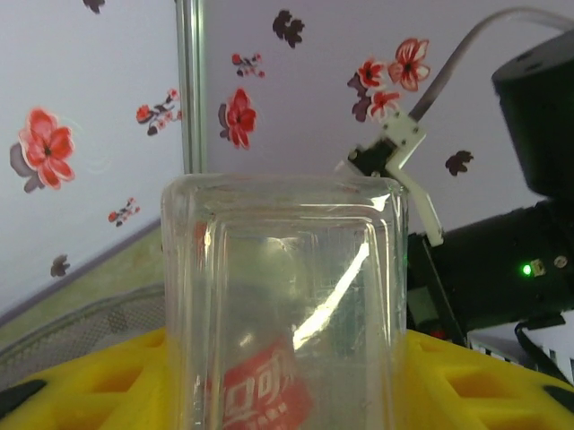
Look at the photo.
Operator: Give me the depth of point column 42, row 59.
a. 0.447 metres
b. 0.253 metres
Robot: a.
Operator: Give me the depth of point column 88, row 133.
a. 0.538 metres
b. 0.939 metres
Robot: a.
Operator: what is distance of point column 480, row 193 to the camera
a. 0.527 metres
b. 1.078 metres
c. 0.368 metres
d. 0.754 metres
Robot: a.
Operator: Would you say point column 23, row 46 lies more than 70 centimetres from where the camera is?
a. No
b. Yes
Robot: a.
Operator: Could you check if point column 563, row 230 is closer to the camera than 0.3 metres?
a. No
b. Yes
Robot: b.
